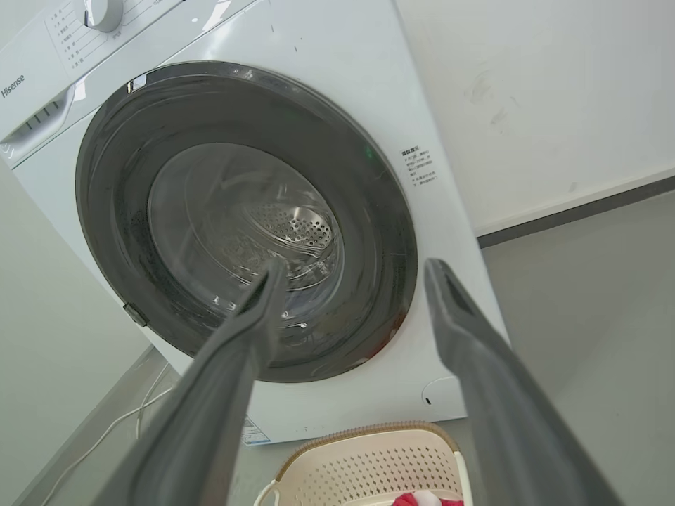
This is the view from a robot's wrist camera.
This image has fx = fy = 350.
The surface at (531,211) is how far from the camera (cm)? Reply in plain English.
=> The camera is separated from the surface at (531,211) by 100.1 cm.
how far apart the surface at (503,247) and the surface at (531,211)
[cm] Reply in plain English.
=> Going straight from the surface at (503,247) to the surface at (531,211) covers 13.3 cm.
If you measured from the camera, would the surface at (503,247) or the surface at (300,64) be closer? Reply in plain English.
=> Depth-wise, of the surface at (503,247) and the surface at (300,64), the nearer is the surface at (300,64).
Distance of the surface at (358,166) from the lens (cm)? Reply in plain English.
=> Looking through the camera, the surface at (358,166) is about 38.8 cm away.
Determine whether the surface at (204,245) is positioned at a distance of less than 50 cm from the camera. Answer yes or no.
=> No
what depth is the surface at (351,216) at
[cm] Reply in plain English.
=> The scene depth at the surface at (351,216) is 43.6 cm.
Work out how far the surface at (661,406) is from the surface at (351,216). [cm] Reply in plain English.
=> The surface at (351,216) lies at a distance from the surface at (661,406) of about 57.9 cm.
